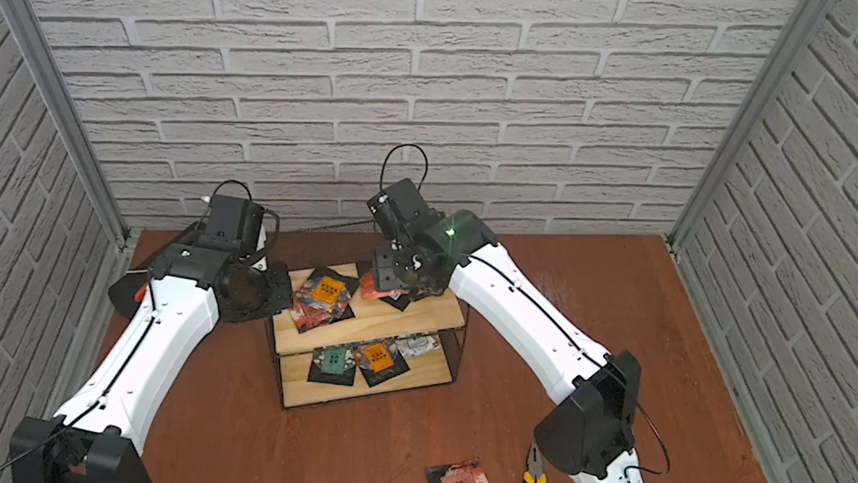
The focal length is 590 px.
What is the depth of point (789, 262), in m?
0.944
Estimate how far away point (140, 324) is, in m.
0.537
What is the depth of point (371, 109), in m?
1.047
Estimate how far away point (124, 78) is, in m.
0.999
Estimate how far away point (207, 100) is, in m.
1.031
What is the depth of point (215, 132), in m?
1.079
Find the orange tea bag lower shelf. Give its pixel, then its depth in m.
(379, 363), 1.005 m
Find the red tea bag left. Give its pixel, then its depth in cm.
(305, 317), 88.3 cm
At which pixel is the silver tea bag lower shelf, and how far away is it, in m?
(410, 346), 1.029 m
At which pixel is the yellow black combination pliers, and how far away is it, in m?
(535, 479), 0.890 m
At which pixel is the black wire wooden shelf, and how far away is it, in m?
(340, 335), 0.878 m
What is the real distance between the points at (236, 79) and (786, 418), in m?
1.066
